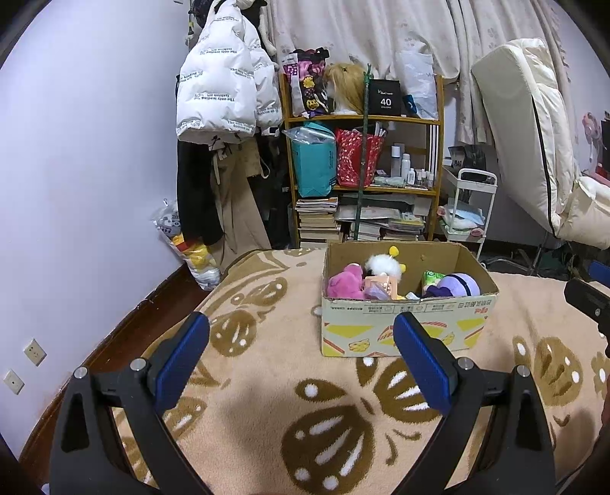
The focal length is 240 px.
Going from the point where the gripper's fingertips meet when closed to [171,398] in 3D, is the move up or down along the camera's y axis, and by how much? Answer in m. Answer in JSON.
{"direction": "down", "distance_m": 0.018}

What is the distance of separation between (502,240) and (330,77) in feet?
4.668

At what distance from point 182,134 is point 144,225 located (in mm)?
550

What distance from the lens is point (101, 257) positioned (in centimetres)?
72.3

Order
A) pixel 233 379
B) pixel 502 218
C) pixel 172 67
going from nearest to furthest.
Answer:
pixel 233 379
pixel 172 67
pixel 502 218

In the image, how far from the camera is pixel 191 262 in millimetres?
1078

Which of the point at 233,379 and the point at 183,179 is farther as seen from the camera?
the point at 183,179

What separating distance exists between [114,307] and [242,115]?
972 mm

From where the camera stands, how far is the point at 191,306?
1116 mm

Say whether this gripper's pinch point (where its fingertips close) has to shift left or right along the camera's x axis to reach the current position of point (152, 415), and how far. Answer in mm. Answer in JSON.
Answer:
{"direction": "left", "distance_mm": 41}

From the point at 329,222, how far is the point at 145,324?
3.474ft

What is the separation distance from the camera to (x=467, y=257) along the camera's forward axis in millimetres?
320

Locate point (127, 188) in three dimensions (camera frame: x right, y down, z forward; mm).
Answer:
(-765, -264, 800)

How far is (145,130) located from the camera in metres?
0.810

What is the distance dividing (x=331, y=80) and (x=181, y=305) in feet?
4.375

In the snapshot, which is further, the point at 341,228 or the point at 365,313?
the point at 341,228

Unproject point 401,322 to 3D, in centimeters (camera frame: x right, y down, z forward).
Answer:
(4.7, 3.5, 9.9)

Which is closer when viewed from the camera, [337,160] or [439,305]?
[439,305]

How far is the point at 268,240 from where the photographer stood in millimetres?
1138

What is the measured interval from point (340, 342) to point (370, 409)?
0.100m

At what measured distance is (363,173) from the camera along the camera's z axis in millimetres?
895

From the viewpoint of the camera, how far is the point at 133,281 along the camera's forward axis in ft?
2.938

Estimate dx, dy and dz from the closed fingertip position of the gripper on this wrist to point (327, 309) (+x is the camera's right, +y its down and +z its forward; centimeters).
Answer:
(2.9, 3.5, 12.8)

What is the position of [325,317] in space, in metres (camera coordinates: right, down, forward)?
(0.028, 0.081, 0.264)

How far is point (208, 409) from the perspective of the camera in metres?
0.237

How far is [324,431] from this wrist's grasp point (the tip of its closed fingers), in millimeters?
196

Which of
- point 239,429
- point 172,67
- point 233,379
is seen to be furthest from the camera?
point 172,67
